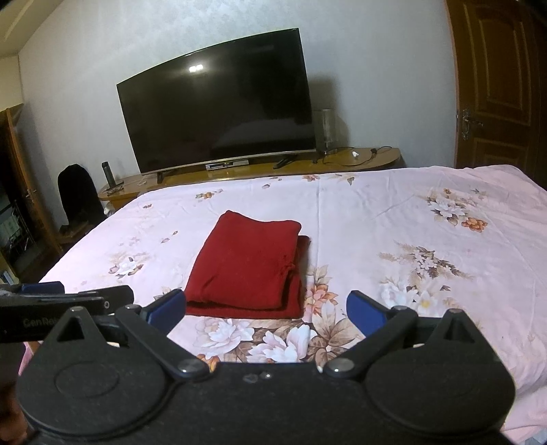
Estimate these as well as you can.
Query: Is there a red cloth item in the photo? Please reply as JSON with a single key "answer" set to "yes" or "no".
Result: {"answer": "yes"}
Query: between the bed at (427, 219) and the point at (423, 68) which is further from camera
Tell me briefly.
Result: The point at (423, 68) is farther.
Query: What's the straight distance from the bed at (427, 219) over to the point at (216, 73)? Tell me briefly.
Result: Best guess: 119.8 centimetres.
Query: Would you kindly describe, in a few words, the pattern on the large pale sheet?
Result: Printed flowers and leaves
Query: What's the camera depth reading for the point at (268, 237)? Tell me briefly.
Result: About 53.4 centimetres.
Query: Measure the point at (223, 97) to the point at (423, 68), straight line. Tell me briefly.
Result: approx 120.4 centimetres
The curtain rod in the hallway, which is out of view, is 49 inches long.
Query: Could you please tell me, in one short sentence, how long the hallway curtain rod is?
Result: The hallway curtain rod is 49 inches long.
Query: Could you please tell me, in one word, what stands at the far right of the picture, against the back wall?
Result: Door
